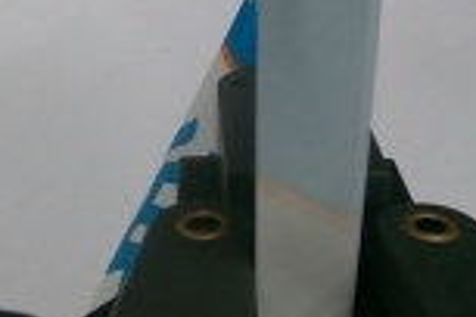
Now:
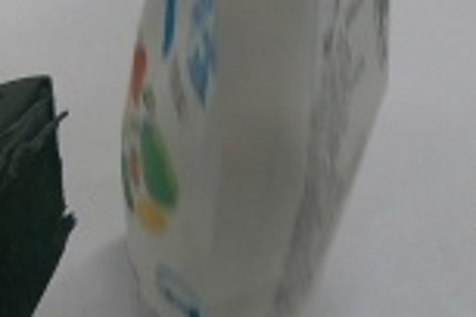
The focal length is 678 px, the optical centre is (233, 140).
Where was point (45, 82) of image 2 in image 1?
on the gripper
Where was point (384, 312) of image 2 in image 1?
out of view
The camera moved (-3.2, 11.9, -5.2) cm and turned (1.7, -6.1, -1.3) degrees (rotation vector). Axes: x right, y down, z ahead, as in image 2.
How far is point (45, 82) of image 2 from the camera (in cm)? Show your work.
In image 1: it moves with the camera, so can't triangulate
Estimated depth ≈ 9.8 cm
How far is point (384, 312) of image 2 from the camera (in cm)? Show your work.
In image 1: out of view, so can't triangulate
Estimated depth ≈ 20.5 cm
